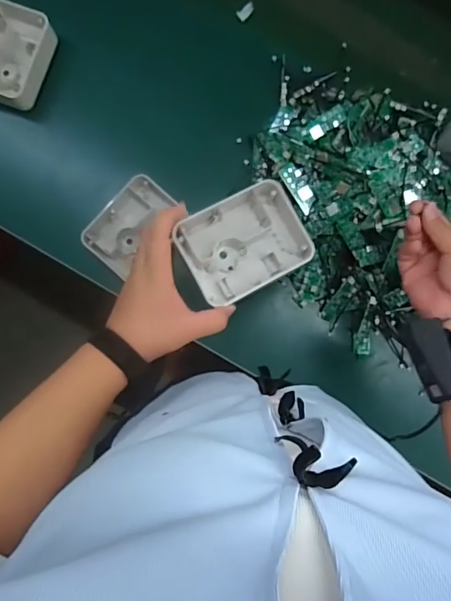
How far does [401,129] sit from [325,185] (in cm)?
14.1

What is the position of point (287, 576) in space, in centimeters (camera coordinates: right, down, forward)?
(2.8, 12.6, 20.1)

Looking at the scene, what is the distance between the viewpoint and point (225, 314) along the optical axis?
44.9 centimetres

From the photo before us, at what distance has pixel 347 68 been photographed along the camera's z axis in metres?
0.68

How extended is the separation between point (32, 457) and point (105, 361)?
0.327ft

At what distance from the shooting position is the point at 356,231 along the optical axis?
589mm

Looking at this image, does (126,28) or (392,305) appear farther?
(126,28)

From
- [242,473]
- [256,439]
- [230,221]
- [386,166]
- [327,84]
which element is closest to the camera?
[242,473]

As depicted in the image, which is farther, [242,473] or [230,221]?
[230,221]

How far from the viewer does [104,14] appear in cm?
68.1

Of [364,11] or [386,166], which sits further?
[364,11]

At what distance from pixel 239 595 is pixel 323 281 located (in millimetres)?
487

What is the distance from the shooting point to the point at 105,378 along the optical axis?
0.41 metres

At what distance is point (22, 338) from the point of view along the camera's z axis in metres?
1.38

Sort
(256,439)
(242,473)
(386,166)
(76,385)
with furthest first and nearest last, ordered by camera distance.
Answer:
(386,166) > (76,385) > (256,439) > (242,473)

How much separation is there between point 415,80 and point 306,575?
0.70 meters

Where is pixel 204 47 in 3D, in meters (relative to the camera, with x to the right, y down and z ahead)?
(-0.029, -0.372, 0.686)

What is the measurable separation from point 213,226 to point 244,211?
0.127 feet

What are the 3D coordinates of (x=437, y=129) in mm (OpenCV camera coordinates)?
(300, -240, 635)

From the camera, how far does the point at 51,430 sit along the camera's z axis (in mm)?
383

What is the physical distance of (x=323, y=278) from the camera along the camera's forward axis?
2.066 ft

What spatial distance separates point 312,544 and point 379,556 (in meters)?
0.03

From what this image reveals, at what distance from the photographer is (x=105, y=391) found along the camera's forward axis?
410 millimetres
